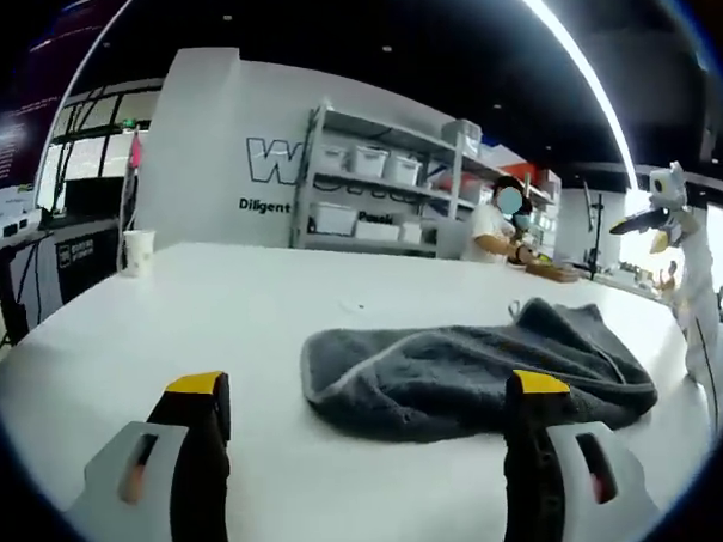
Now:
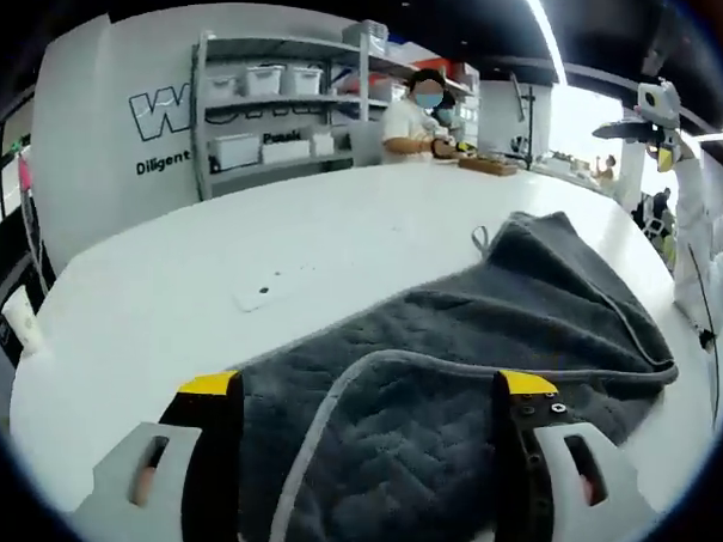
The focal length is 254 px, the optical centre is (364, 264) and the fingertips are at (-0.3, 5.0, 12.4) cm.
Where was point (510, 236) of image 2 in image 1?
[535, 306]
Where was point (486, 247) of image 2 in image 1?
[517, 314]
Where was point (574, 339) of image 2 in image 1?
[570, 369]
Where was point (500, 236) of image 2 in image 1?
[527, 306]
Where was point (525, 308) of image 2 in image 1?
[534, 346]
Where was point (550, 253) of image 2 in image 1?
[562, 320]
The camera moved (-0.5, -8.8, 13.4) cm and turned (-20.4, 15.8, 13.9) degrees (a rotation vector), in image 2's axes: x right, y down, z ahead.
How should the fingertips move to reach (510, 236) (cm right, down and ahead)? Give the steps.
In image 1: (535, 306)
Lens distortion: too large to triangulate
Depth by eye ~ 27.1 cm
Right of the camera ~ 17.8 cm
Down from the camera ~ -3.4 cm
Offset = (right, down, depth) - fingertips = (17.8, -3.4, 27.1) - (-0.3, 5.0, 12.4) = (18.1, -8.4, 14.7) cm
Would closing now pinch that exact spot? no
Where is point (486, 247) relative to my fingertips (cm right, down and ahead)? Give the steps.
In image 1: (517, 314)
Lens distortion: too large to triangulate
Depth by eye ~ 31.8 cm
Right of the camera ~ 16.7 cm
Down from the camera ~ -2.3 cm
Offset = (right, down, depth) - fingertips = (16.7, -2.3, 31.8) - (-0.3, 5.0, 12.4) = (17.0, -7.3, 19.4) cm
Would closing now pinch that exact spot? no
